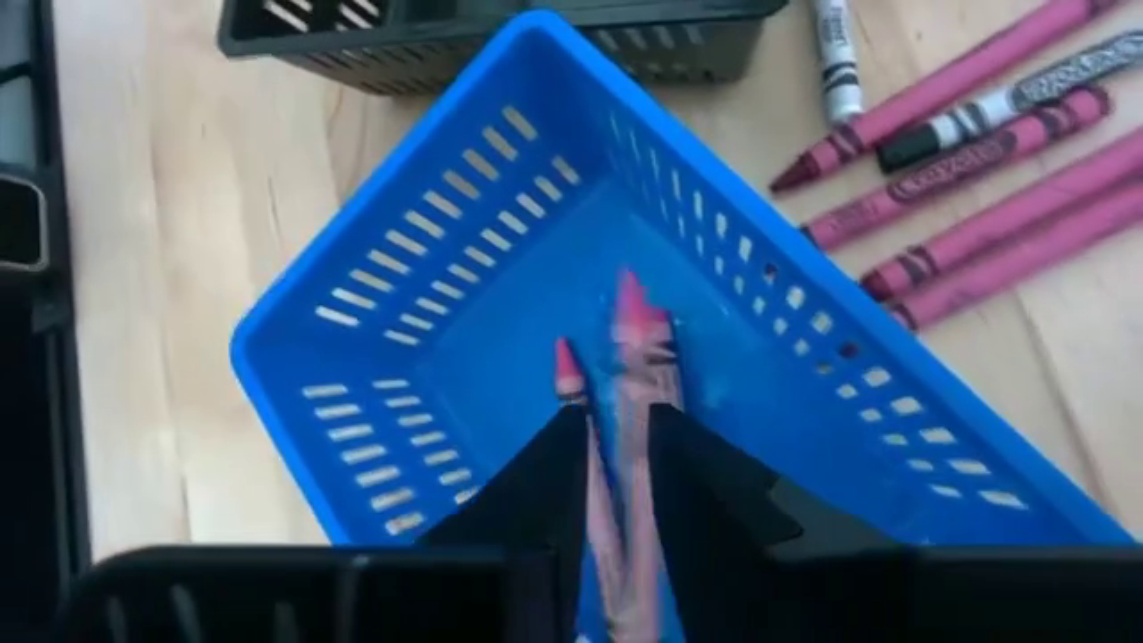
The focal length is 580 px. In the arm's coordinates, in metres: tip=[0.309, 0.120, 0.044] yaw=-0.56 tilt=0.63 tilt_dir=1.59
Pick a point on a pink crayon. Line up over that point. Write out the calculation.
Pink crayon: at (1068, 233)
Spot straight below the gripper: (679, 422)
Error right in the image ~ 0.088 m
Error up in the image ~ 0.042 m
Image right, in the arm's axes = (cos(yaw), sin(yaw)) = (cos(-0.56), sin(-0.56)) = (0.847, -0.531)
Image up, in the arm's axes = (-sin(yaw), cos(yaw)) = (0.531, 0.847)
Move = error right * image right + error up * image up = 0.088 * (0.847, -0.531) + 0.042 * (0.531, 0.847) = (0.097, -0.011) m
New position = tip + move = (0.309, 0.120) + (0.097, -0.011) = (0.406, 0.109) m
Distance to move = sqrt(0.097**2 + (-0.011)**2) = 0.098 m
Lined up before the move (within 0.02 m)? 0.098 >= 0.02, so no
